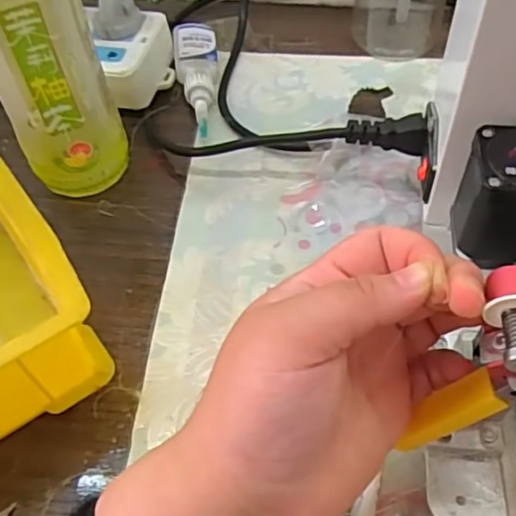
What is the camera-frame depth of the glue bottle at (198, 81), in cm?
45.3
